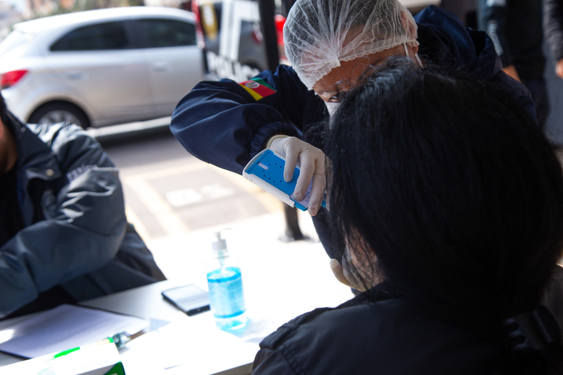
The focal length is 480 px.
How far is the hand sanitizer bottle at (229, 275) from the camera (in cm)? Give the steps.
Opposite edges: (217, 231), (231, 332)
True size ≈ 24.3 cm
Size in the image = √((231 - 217)² + (332 - 231)²) = 102 px
Distance from the camera = focal length × true size / size in the image = 480 × 24.3 / 102 = 114.4 cm
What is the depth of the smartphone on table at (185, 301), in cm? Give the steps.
Opposite edges: (163, 297), (208, 297)
True size ≈ 12.1 cm
Size in the image = 208 - 163 = 45 px
Distance from the camera = focal length × true size / size in the image = 480 × 12.1 / 45 = 129.1 cm
